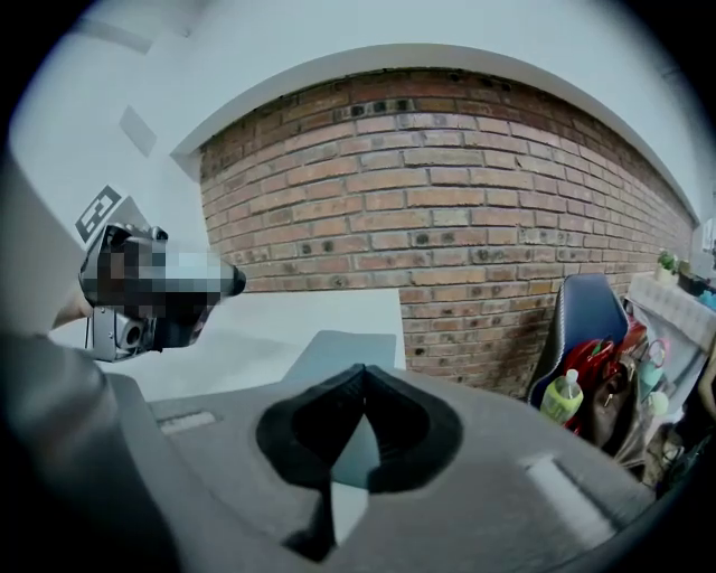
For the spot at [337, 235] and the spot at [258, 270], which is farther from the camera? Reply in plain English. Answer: The spot at [258, 270], I'd say.
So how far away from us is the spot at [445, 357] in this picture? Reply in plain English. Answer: I'd estimate 60.0 cm.
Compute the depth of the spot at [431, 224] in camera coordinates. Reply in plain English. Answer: That's 46.4 cm.
